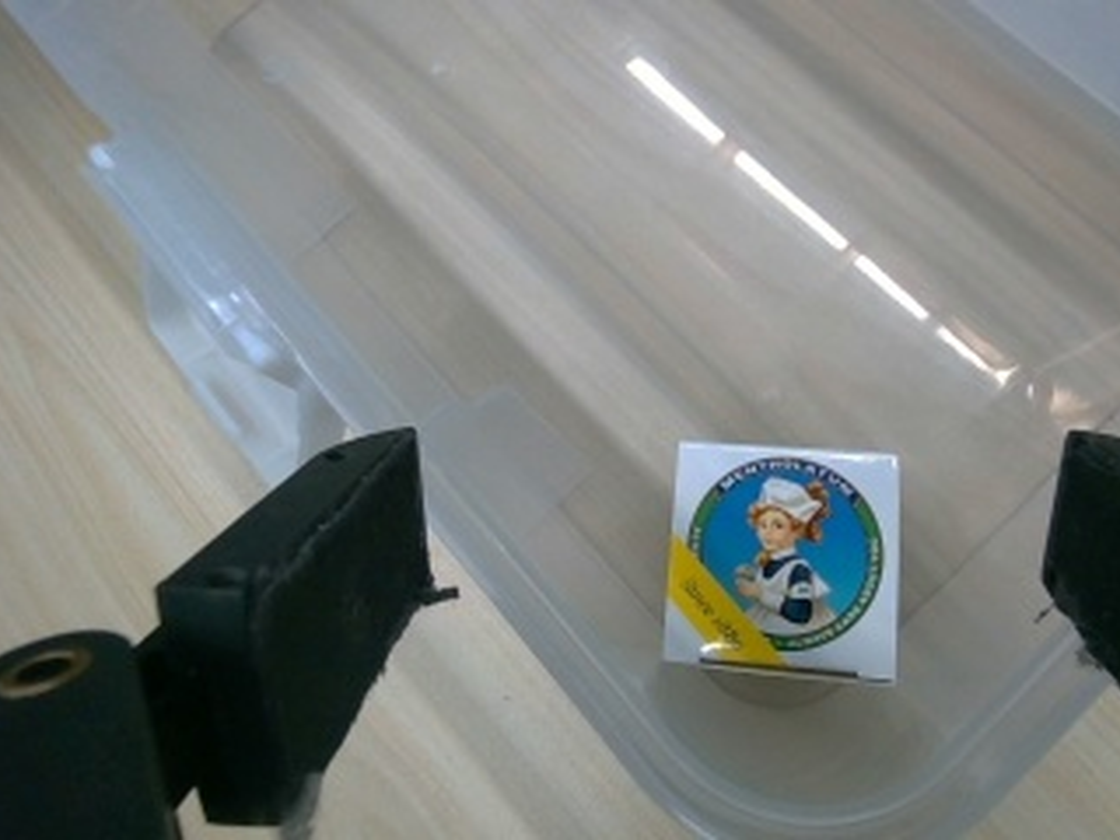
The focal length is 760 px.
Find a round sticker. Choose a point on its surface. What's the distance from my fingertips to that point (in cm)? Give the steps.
Where the fingertips would meet: at (727, 463), depth ≈ 11.2 cm
Round sticker: at (785, 530), depth ≈ 15.0 cm
Ahead = object depth − fingertip depth = 15.0 − 11.2 = 3.8 cm
Right of the fingertips ≈ 1.5 cm
Down from the fingertips ≈ 1.5 cm
Straight-line distance = √(ahead² + right² + down²) = √(3.8² + 1.5² + 1.5²) = 4.4 cm
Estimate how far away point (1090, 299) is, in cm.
22.6
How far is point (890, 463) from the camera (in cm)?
15.5
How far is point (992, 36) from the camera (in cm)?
24.8
